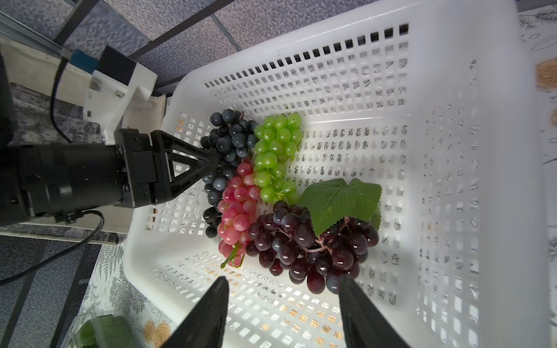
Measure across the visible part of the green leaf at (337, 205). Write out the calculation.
True size ~ 5.9 cm
Opposite edges: (308, 209), (379, 201)
Size in pixels = sqrt((379 - 308)**2 + (209 - 201)**2) = 71 px
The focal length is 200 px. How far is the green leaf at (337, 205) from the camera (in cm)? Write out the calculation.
Depth = focal length * true size / size in pixels = 200 * 5.9 / 71 = 16.6 cm
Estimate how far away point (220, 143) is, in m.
0.265
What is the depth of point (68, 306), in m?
0.519
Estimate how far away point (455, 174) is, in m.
0.131
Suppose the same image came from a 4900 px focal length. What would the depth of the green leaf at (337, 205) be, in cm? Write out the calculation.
Depth = focal length * true size / size in pixels = 4900 * 5.9 / 71 = 407.2 cm
